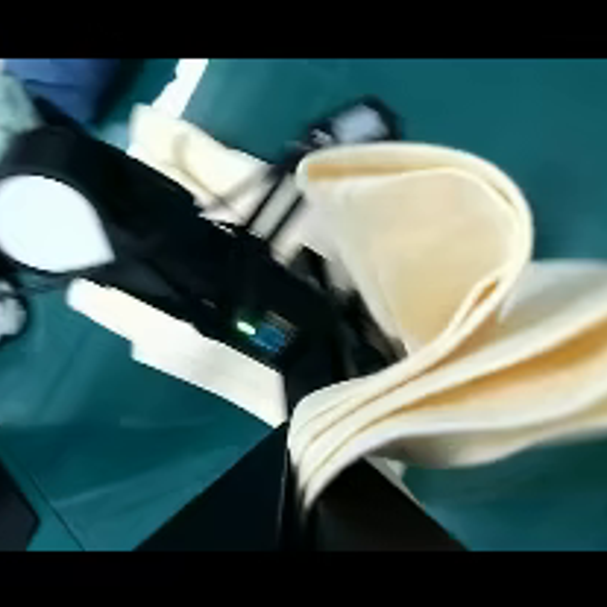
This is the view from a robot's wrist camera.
Operator: whats closer to the camera the spot at (508, 467) or the spot at (414, 124)
Reply in plain English.
Robot: Between the spot at (508, 467) and the spot at (414, 124), the one closer to the camera is the spot at (508, 467).
Operator: Between the spot at (118, 312) and the spot at (148, 92), how far is it in inches? Reply in plain English.
Robot: A string stretched from the spot at (148, 92) to the spot at (118, 312) would measure 8.3 inches.
Operator: Give the depth of the spot at (247, 473) relative to the camera. I need it in inches. Reply in plain English.
Robot: Looking through the camera, the spot at (247, 473) is about 5.2 inches away.
Operator: Measure the straight-line distance from the spot at (250, 195) to the spot at (508, 467). I need it in inches. Reply in plain English.
Robot: Measured point to point, the spot at (250, 195) and the spot at (508, 467) are 11.2 inches apart.
Operator: Any idea how far the spot at (174, 89) is from the spot at (247, 473) in inches? Reply in plain English.
Robot: The distance from the spot at (174, 89) to the spot at (247, 473) is 21.9 inches.
